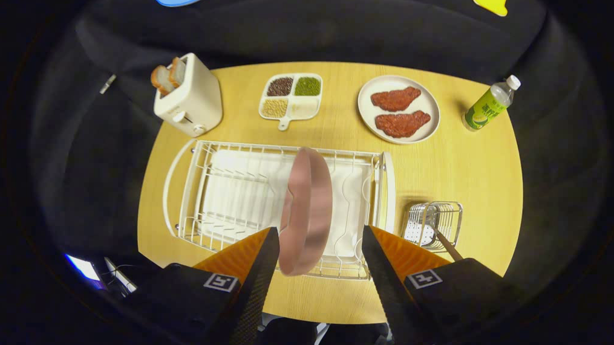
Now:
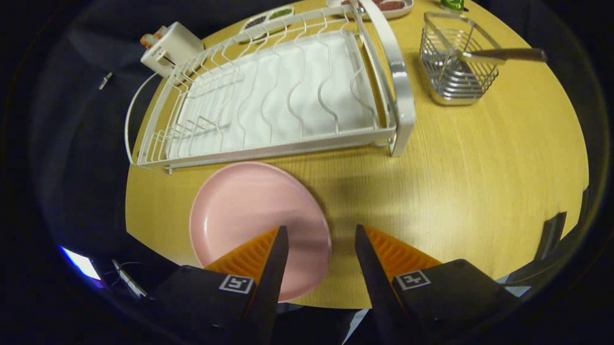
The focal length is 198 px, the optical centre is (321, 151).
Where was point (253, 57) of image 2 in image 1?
[279, 158]
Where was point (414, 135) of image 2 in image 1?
hidden
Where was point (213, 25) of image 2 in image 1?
[230, 56]
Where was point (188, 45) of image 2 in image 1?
[207, 103]
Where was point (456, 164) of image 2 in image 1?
hidden
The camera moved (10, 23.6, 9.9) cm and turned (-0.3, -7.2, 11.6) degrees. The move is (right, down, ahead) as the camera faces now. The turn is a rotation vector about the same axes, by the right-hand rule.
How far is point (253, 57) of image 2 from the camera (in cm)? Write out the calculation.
In image 1: (279, 158)
Lens distortion: too large to triangulate
Depth by eye: about 33.5 cm
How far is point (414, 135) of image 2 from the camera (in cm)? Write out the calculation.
In image 1: hidden, so can't triangulate
Depth by eye: about 20.3 cm
